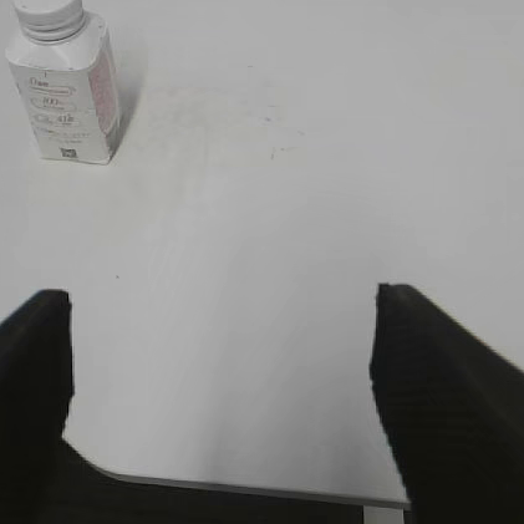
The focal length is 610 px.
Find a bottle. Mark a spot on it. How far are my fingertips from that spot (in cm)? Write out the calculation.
Where the fingertips would meet: at (224, 332), depth: about 12.1 cm
Bottle: at (66, 96), depth: about 39.1 cm
Ahead = object depth - fingertip depth = 39.1 - 12.1 = 27.0 cm
Right of the fingertips: about -10.3 cm
Down from the fingertips: about -9.4 cm
Distance = sqrt(ahead^2 + right^2 + down^2) = sqrt(27.0^2 + (-10.3)^2 + (-9.4)^2) = 30.4 cm
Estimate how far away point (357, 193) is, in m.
0.424
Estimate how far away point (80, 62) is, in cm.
37.5
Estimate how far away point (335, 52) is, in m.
0.513
